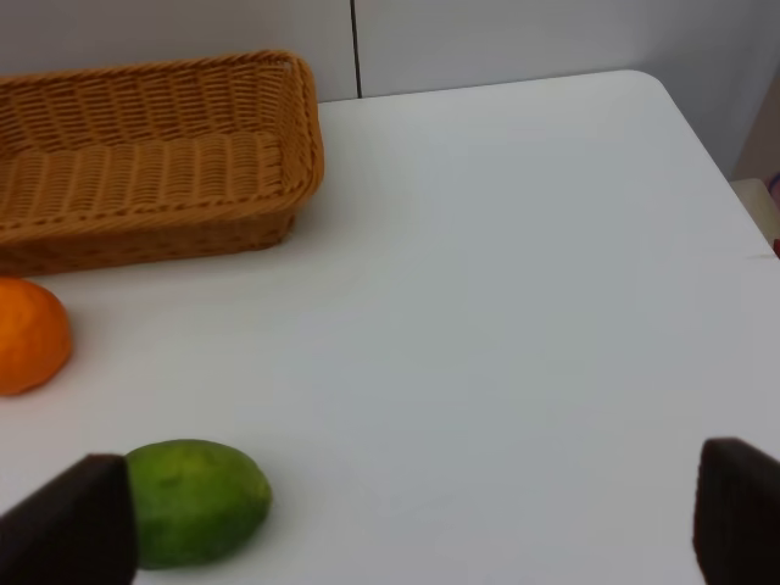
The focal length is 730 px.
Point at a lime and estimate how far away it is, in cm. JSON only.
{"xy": [200, 500], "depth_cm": 34.7}
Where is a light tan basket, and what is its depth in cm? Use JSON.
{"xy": [148, 159], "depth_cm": 60.2}
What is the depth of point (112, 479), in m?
0.113
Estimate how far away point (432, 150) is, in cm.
59.6
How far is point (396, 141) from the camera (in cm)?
60.7
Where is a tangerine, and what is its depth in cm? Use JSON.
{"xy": [26, 336], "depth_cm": 43.9}
